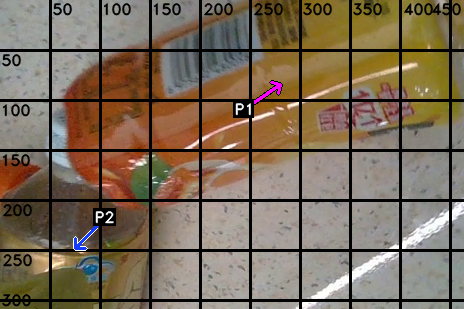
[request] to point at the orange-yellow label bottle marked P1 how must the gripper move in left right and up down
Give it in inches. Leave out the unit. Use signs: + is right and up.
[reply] (-0.1, 1.4)
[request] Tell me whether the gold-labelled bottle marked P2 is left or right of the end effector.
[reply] left
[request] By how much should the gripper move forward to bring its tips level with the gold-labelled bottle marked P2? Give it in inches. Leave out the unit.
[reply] 2.2
